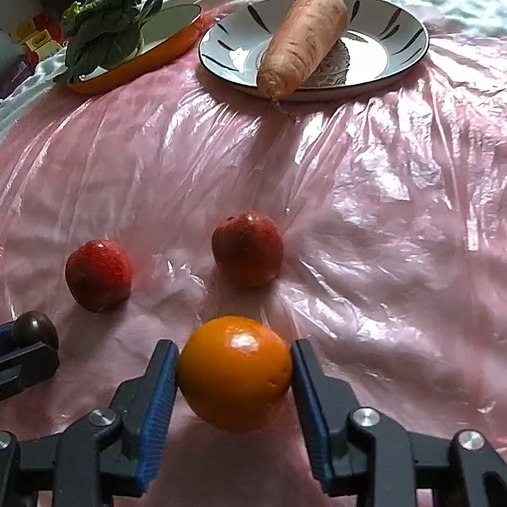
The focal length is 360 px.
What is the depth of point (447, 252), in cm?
13.3
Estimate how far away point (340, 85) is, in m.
0.200
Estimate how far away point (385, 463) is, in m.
0.060
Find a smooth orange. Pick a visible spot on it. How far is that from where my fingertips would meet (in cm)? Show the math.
Where the fingertips would meet: at (236, 354), depth ≈ 12.9 cm
Smooth orange: at (236, 372), depth ≈ 10.1 cm
Ahead = object depth - fingertip depth = 10.1 - 12.9 = -2.8 cm
Right of the fingertips ≈ 0.0 cm
Down from the fingertips ≈ -0.2 cm
Distance = √(ahead² + right² + down²) = √((-2.8)² + 0.0² + (-0.2)²) = 2.8 cm
